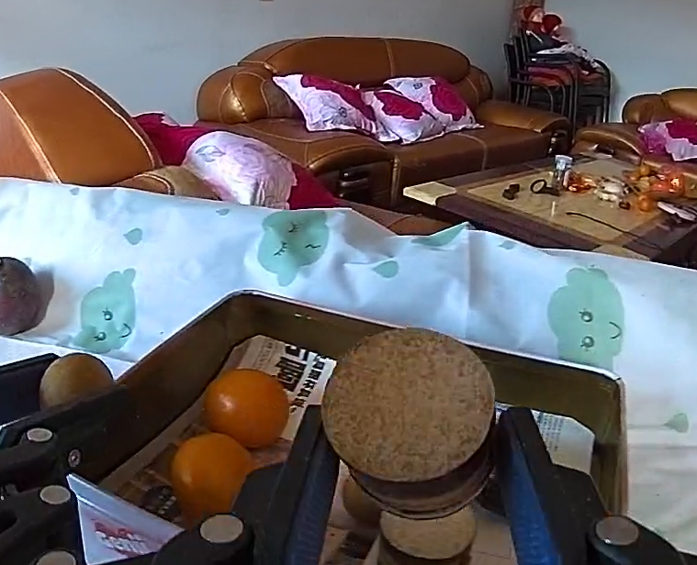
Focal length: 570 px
I need to know which is nearer the camera, the surface at 221,54 or the surface at 622,470.
=> The surface at 622,470
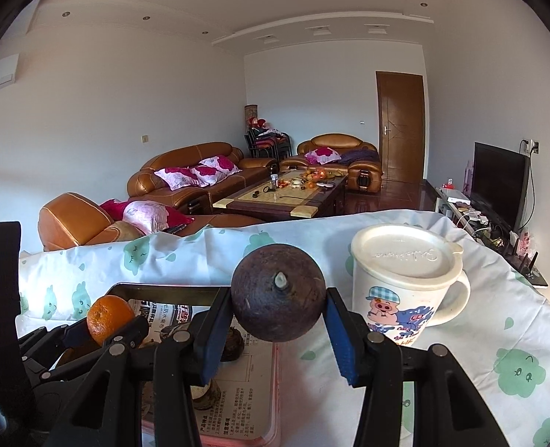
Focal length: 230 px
I need to know which is nearer the camera, the surface at 384,116 or the surface at 307,177.
=> The surface at 307,177
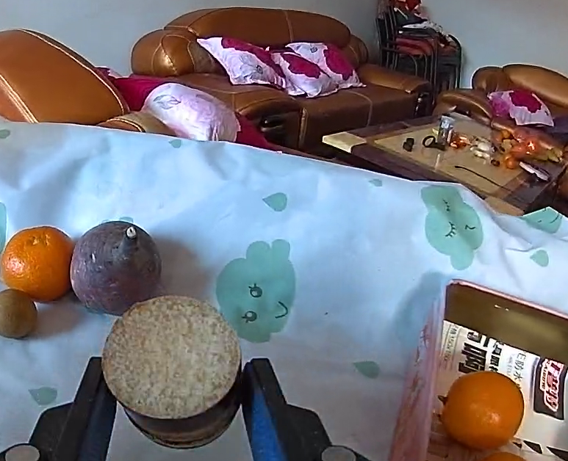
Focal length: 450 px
I need to know which is nearer the camera, the surface at 292,20 or the surface at 272,346.
=> The surface at 272,346
